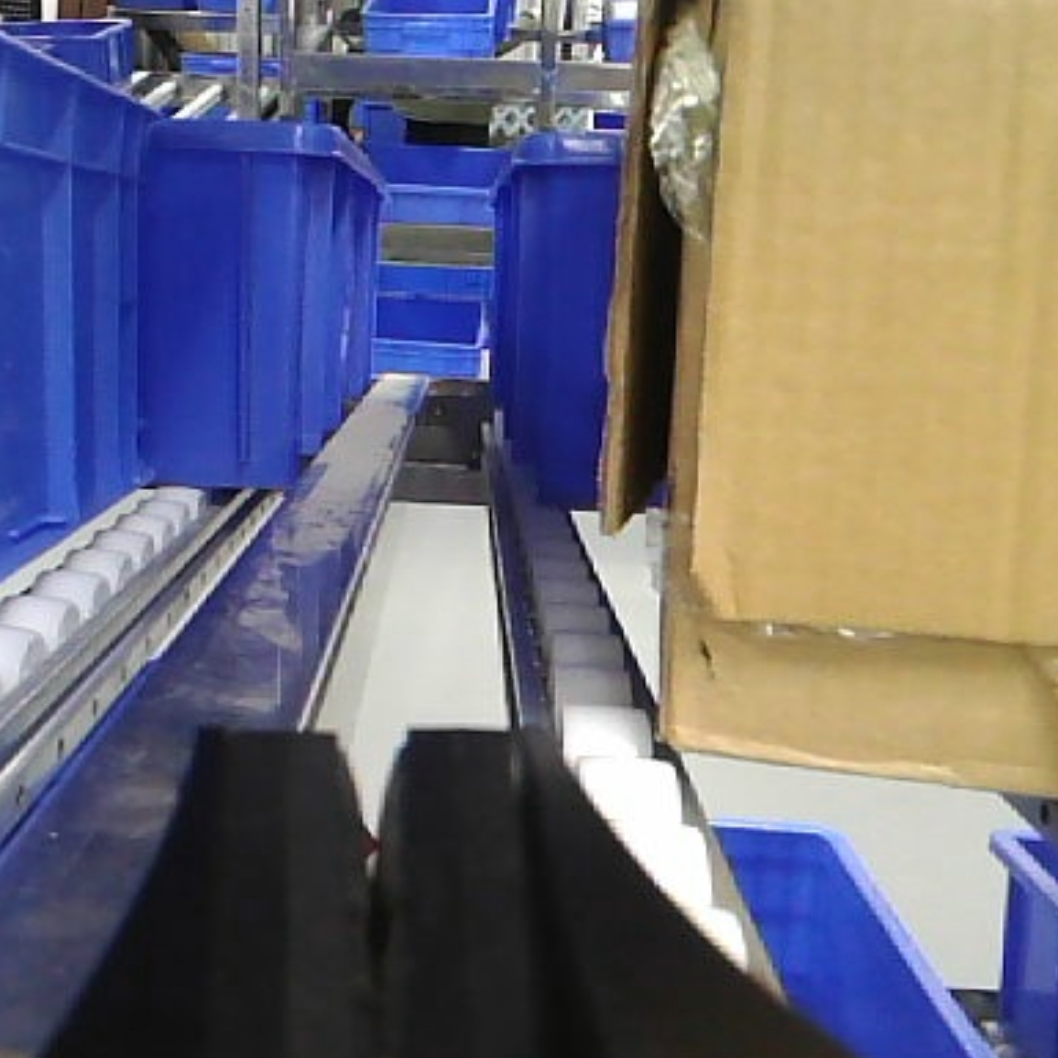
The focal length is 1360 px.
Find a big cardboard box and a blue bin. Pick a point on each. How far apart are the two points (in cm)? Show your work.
Big cardboard box: pixel (960, 408), depth ≈ 29.4 cm
Blue bin: pixel (256, 270), depth ≈ 62.3 cm
Gap across the image ≈ 19.5 cm
Depth gap = 62.3 − 29.4 = 32.9 cm
Total distance = √(gap across the image² + depth gap²) = √(19.5² + 32.9²) = 38.2 cm
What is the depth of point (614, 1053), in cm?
6.7
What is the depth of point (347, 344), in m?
0.816
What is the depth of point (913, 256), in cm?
29.1
